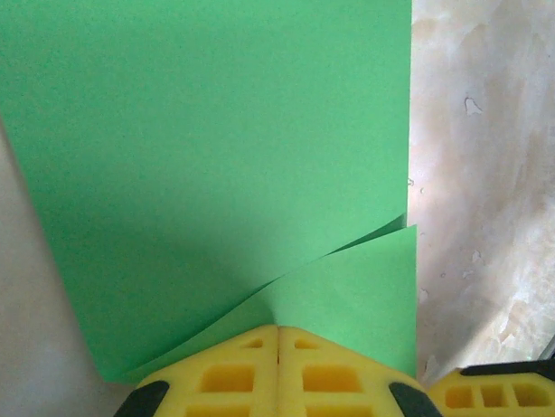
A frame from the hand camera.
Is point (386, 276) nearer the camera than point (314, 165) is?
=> No.
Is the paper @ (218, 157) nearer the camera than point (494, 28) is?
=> Yes.
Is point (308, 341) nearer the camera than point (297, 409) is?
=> No.
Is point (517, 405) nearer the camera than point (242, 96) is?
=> No.
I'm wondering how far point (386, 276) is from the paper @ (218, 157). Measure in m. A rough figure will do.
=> 0.08m.
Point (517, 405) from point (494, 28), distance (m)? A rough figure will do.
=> 0.14m.
